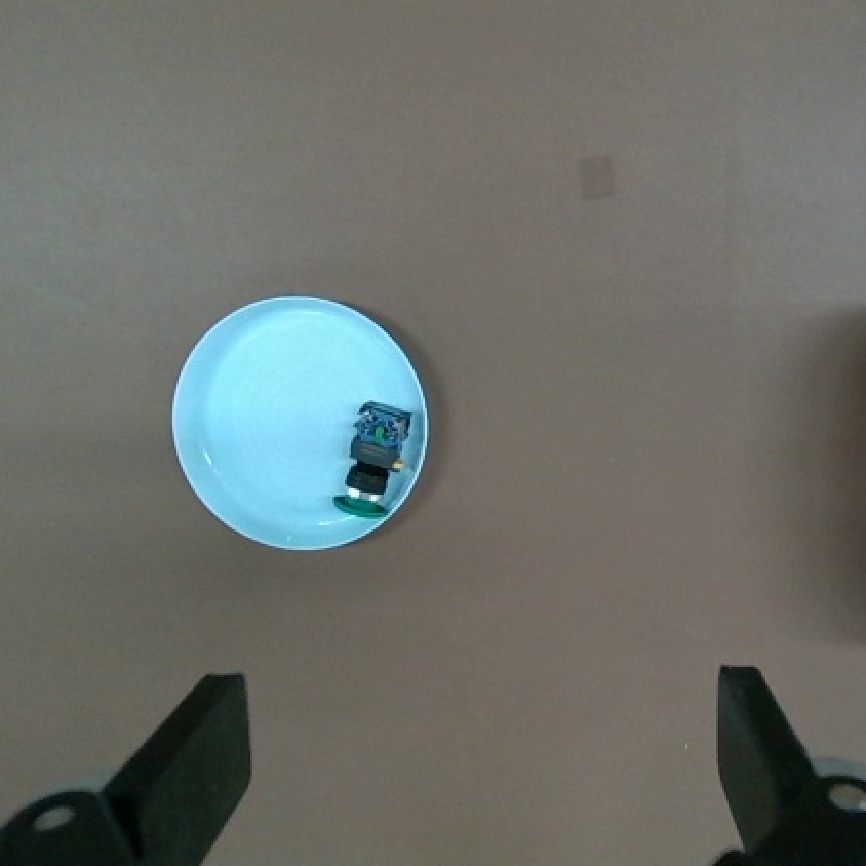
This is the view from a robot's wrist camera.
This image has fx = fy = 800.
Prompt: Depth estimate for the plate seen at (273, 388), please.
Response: 22.9 inches.

